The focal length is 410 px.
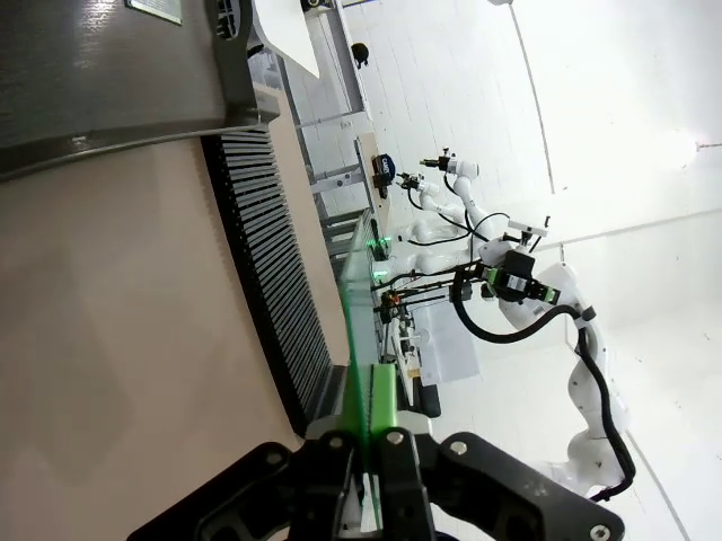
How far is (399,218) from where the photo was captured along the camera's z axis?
3517 millimetres

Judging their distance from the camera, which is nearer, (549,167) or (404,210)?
(404,210)

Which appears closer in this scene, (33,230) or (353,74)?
(33,230)

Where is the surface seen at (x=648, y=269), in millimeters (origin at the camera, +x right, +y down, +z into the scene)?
(3450, -78, 4077)

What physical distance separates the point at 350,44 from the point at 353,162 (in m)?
1.315

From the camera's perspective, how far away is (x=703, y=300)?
4100 millimetres

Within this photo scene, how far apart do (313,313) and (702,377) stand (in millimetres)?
4493

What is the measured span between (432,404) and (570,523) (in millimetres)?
3407

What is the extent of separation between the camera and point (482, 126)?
378.9cm

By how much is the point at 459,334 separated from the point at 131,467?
239.3cm

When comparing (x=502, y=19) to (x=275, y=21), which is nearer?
(x=275, y=21)

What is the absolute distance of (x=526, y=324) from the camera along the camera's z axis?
31.29 inches

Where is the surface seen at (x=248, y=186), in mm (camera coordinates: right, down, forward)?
(-137, -109, 476)

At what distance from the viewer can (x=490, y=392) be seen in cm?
406.5

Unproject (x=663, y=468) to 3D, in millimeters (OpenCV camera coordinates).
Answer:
(2480, 1574, 2421)

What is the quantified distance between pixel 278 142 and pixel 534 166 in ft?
12.565

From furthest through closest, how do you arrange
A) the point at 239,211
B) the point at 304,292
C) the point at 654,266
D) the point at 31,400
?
the point at 654,266 → the point at 304,292 → the point at 239,211 → the point at 31,400

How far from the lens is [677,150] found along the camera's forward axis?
103.97 inches

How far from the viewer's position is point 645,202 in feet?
12.533

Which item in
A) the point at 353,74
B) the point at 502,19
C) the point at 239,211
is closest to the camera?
the point at 239,211

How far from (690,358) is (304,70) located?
15.399 ft

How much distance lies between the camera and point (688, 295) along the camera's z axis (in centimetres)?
410.7

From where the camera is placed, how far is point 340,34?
8.911 feet
